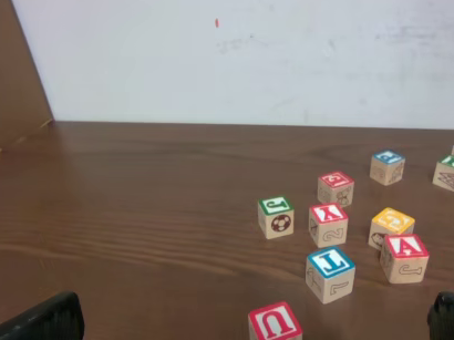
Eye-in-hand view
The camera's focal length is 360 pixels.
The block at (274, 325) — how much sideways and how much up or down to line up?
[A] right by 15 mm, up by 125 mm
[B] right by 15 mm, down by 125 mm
B
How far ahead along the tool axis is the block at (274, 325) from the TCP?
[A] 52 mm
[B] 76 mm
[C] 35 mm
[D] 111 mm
D
